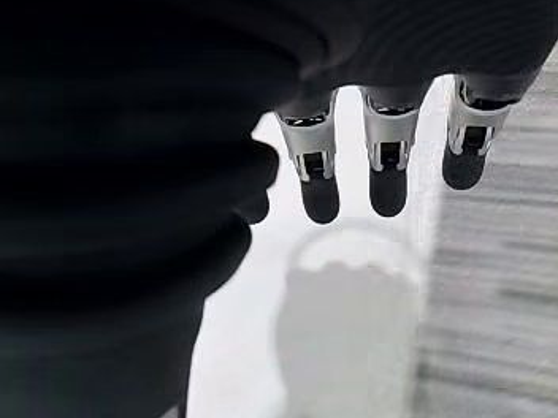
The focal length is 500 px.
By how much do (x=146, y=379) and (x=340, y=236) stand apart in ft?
0.628

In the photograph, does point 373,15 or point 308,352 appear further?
point 308,352

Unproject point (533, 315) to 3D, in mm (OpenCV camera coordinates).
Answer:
(296, 125, 547)

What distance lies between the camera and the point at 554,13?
0.214 feet

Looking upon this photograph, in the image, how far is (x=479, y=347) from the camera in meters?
0.557

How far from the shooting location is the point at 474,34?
65mm

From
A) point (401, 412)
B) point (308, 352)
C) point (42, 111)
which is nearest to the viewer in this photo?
point (42, 111)

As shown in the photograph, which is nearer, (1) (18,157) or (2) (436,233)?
(1) (18,157)

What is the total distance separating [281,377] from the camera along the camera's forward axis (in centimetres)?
22.2

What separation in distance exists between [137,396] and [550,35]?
0.077 meters

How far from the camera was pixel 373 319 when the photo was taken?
0.242 metres

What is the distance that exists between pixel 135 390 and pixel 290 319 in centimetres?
17.5

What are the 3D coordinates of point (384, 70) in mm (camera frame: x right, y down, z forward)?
(15, -20, 73)

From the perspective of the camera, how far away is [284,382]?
22.2 centimetres

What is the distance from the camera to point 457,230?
2.016 feet

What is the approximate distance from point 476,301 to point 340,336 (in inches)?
15.93

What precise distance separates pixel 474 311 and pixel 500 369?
7.3 cm

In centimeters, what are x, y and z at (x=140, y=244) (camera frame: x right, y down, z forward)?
(-1.4, 0.4, 5.2)

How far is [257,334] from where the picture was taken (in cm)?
23.1

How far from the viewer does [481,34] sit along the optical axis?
6.5cm

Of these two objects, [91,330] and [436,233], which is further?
[436,233]

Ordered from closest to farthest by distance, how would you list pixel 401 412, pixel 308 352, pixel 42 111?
pixel 42 111 < pixel 308 352 < pixel 401 412
